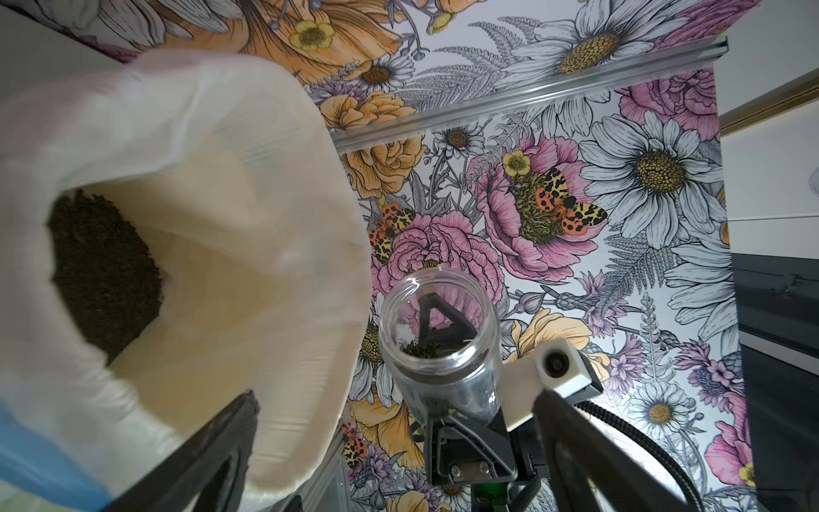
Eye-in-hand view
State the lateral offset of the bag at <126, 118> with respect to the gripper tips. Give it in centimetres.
Left 12.2 centimetres
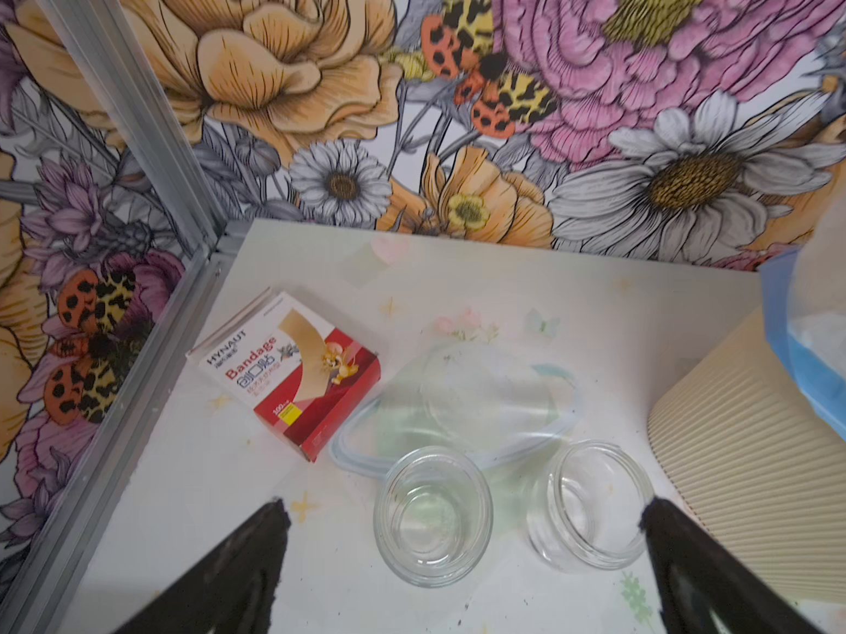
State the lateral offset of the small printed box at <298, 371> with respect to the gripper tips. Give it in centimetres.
Left 16.3 centimetres
